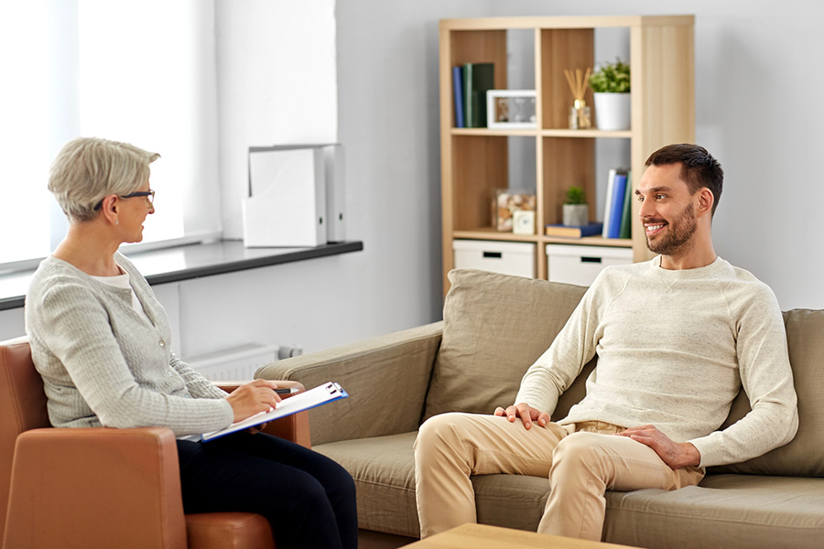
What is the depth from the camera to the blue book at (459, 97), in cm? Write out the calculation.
Opposite edges: (456, 66), (460, 128)
Actual size across the line of sight ≈ 24.5 cm
Apparent size = √((460 − 456)² + (128 − 66)²) = 62 px
Focal length ≈ 1950 px
Depth = focal length × actual size / apparent size = 1950 × 24.5 / 62 = 770.6 cm
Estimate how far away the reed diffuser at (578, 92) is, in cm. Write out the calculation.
Opposite edges: (578, 68), (580, 129)
Actual size across the line of sight ≈ 23.5 cm
Apparent size = √((580 − 578)² + (129 − 68)²) = 61 px
Depth = focal length × actual size / apparent size = 1950 × 23.5 / 61 = 751.2 cm
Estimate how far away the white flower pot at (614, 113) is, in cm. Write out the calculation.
Opposite edges: (612, 92), (612, 130)
Actual size across the line of sight ≈ 14.2 cm
Apparent size = 130 − 92 = 38 px
Depth = focal length × actual size / apparent size = 1950 × 14.2 / 38 = 728.7 cm
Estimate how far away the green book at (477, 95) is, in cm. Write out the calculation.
Opposite edges: (478, 63), (480, 127)
Actual size across the line of sight ≈ 25.6 cm
Apparent size = √((480 − 478)² + (127 − 63)²) = 64 px
Depth = focal length × actual size / apparent size = 1950 × 25.6 / 64 = 780.0 cm
